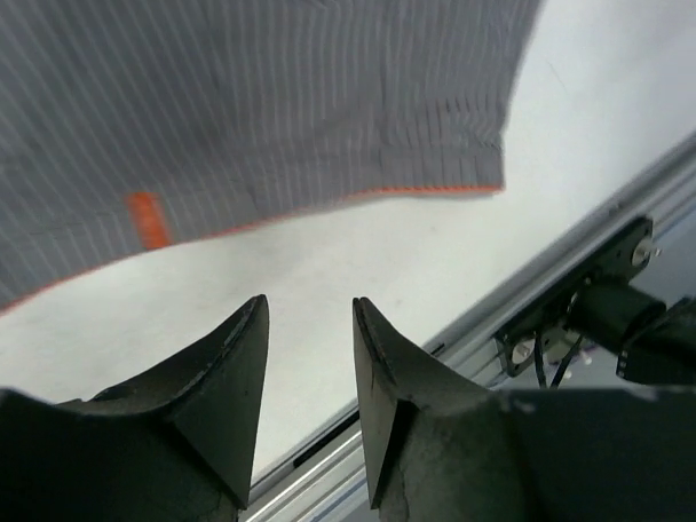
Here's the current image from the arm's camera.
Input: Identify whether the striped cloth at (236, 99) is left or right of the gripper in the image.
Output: left
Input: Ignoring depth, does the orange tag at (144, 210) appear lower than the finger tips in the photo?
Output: no
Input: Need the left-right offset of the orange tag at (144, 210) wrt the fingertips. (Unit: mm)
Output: 83 millimetres to the left
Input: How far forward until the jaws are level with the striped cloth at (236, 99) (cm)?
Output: 10.4 centimetres
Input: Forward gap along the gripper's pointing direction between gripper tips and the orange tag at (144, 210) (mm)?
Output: 65 millimetres
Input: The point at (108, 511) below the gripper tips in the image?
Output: yes
